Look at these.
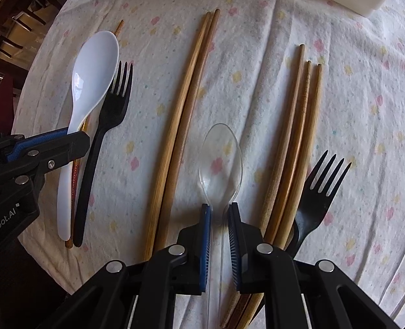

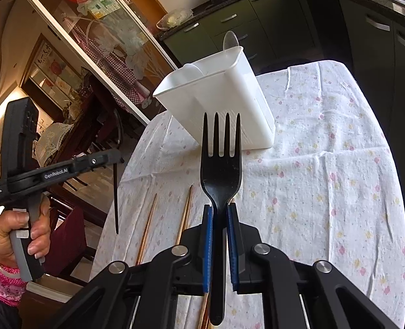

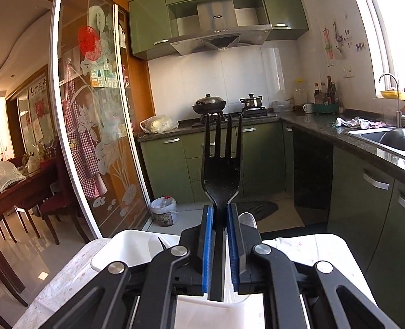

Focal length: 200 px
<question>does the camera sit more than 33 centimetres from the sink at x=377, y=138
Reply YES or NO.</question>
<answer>YES</answer>
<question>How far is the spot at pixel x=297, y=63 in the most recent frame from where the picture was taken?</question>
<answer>Its depth is about 188.9 centimetres.</answer>
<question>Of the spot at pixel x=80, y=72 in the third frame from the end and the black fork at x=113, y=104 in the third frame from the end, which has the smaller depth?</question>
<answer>The spot at pixel x=80, y=72 in the third frame from the end, it seems.</answer>
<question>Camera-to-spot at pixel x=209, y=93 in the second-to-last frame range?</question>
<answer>Approximately 24.8 centimetres.</answer>
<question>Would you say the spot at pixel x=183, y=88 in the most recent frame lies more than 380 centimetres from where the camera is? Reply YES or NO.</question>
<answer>NO</answer>
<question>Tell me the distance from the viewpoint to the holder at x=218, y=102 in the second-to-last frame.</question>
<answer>About 25.7 centimetres.</answer>
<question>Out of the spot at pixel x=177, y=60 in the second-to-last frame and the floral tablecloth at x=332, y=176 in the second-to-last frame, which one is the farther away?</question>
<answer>The spot at pixel x=177, y=60 in the second-to-last frame is further away.</answer>
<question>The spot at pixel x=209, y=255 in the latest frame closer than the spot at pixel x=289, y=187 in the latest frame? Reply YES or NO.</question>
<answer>YES</answer>
